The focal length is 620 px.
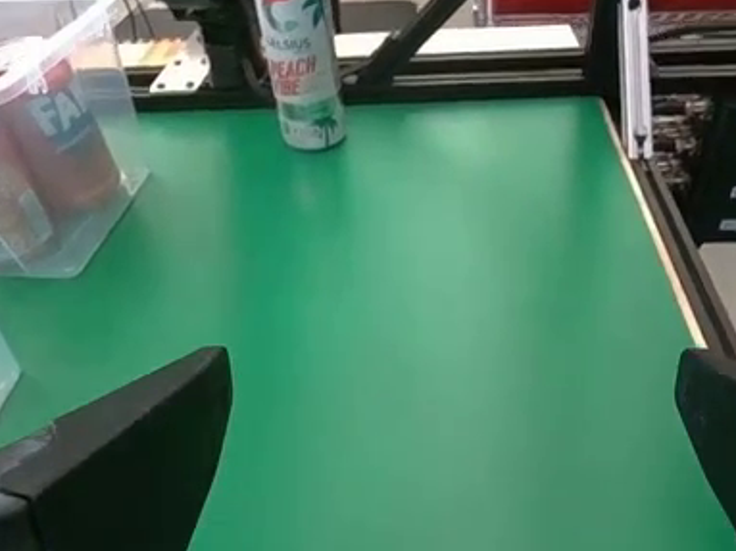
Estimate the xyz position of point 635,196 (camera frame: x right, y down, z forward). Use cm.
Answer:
(21.1, -6.2, 47.8)

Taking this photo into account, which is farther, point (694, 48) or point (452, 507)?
point (694, 48)

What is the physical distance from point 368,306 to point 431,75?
30.1cm

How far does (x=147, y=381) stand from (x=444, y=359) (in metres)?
0.30

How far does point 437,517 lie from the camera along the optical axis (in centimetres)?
30.9

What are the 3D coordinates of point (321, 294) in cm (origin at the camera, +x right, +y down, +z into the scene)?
(-3.1, 1.3, 42.8)

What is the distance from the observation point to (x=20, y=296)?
0.45 meters

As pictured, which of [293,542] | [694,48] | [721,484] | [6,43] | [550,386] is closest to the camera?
[721,484]

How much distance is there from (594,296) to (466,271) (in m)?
0.09

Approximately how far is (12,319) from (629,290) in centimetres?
41.8

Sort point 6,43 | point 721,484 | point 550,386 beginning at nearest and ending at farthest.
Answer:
point 721,484, point 550,386, point 6,43

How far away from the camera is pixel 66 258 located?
0.47 m

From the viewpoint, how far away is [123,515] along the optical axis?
7.6cm

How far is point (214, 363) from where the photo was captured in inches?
3.95

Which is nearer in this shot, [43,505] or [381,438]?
[43,505]

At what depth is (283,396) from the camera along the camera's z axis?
0.37 m

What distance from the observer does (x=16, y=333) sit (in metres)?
0.42

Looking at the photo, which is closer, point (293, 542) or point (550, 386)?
point (293, 542)

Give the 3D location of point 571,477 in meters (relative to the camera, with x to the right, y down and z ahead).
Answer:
(0.106, 0.104, 0.318)

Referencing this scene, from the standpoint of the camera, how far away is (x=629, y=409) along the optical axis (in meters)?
0.34

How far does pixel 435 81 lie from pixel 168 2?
0.835 ft

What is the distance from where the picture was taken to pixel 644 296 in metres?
0.40

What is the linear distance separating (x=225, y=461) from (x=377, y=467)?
82 mm
